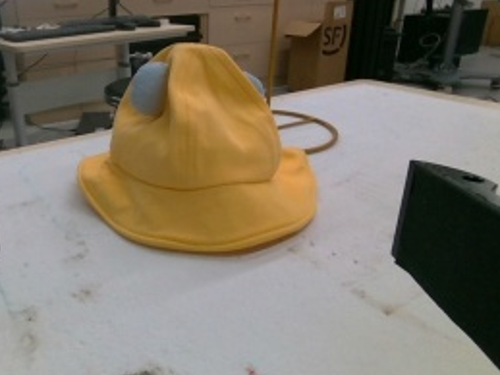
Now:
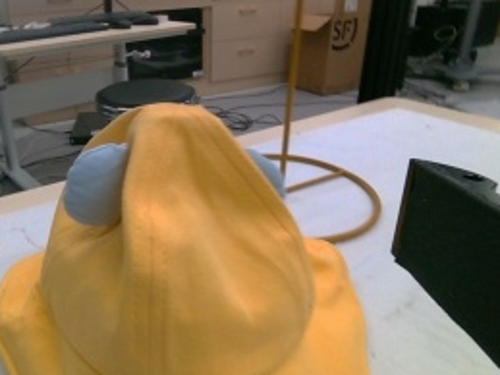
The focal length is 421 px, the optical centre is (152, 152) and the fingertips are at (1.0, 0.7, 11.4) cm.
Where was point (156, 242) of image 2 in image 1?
[189, 107]
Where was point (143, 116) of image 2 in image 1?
[177, 47]
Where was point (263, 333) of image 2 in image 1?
[250, 158]
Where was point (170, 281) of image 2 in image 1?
[198, 126]
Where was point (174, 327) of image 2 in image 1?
[200, 149]
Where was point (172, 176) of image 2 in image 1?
[195, 81]
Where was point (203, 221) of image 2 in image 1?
[214, 105]
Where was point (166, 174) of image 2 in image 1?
[192, 79]
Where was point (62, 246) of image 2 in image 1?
[126, 128]
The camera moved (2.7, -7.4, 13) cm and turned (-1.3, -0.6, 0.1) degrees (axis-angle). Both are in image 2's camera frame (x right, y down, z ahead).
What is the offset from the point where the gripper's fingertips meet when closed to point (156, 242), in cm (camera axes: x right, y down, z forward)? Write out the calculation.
Same point in image 1: (189, 107)
Lens distortion: small
With the camera's turn undone = (189, 107) rotated by (1.3, 0.6, -0.1) degrees = (193, 97)
Parallax in y = 97 - 242 = -145 px
Pixels from centre = 97 - 152 = -55 px
Depth = (focal length × move down - pixels from centre × move ahead) / parallax = (421 × (-7.4) - (-55) × 13) / (-145) = (-3115.4 - (-715)) / (-145) = -2400.4 / (-145) = 16.6 cm
Right of the camera = (x - centre x) × depth / focal length = (156 - 152) × 16.6 / 421 = 0.2 cm
Down from the camera = (y - centre y) × depth / focal length = (242 - 152) × 16.6 / 421 = 3.5 cm
Offset = (right, down, depth) - fingertips = (0.2, 3.5, 16.6) - (1.0, 0.7, 11.4) = (-0.8, 2.8, 5.2) cm
Between the fingers? no
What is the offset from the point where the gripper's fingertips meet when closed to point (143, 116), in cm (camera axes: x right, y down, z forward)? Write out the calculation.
Same point in image 1: (177, 47)
Lens distortion: small
With the camera's turn undone = (177, 47) rotated by (1.3, 0.6, -0.1) degrees = (181, 37)
Parallax in y = 37 - 116 = -79 px
Pixels from centre = 37 - 152 = -115 px
Depth = (focal length × move down - pixels from centre × move ahead) / parallax = (421 × (-7.4) - (-115) × 13) / (-79) = (-3115.4 - (-1495)) / (-79) = -1620.4 / (-79) = 20.5 cm
Right of the camera = (x - centre x) × depth / focal length = (143 - 152) × 20.5 / 421 = -0.4 cm
Down from the camera = (y - centre y) × depth / focal length = (116 - 152) × 20.5 / 421 = -1.8 cm
Offset = (right, down, depth) - fingertips = (-0.4, -1.8, 20.5) - (1.0, 0.7, 11.4) = (-1.4, -2.5, 9.1) cm
Between the fingers? no
